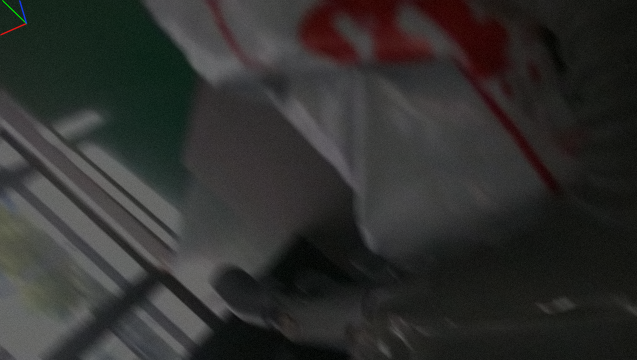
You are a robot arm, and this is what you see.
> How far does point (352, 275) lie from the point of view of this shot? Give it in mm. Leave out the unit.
339
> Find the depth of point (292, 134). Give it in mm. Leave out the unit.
265
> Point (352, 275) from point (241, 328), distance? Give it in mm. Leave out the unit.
113
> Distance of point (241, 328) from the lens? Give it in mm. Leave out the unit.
276
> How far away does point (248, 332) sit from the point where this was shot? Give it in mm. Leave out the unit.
277
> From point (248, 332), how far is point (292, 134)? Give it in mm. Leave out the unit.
153
